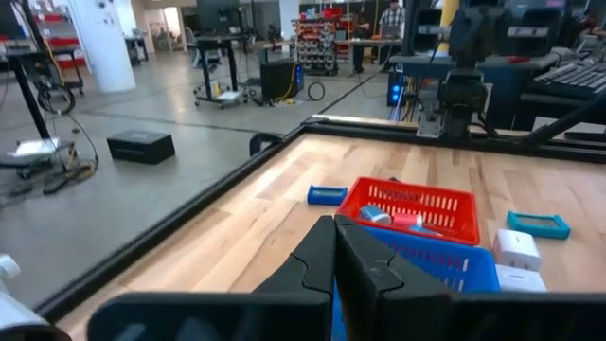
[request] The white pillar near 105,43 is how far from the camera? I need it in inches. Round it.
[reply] Approximately 198 inches.
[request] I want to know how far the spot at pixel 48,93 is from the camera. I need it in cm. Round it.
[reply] Approximately 332 centimetres.
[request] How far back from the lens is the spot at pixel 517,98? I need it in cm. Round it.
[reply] Approximately 87 centimetres.
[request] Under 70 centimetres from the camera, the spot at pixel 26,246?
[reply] No.
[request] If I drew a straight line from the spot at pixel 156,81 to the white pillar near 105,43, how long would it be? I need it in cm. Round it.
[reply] Approximately 98 centimetres.
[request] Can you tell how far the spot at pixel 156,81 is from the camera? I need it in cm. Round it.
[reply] Approximately 575 centimetres.
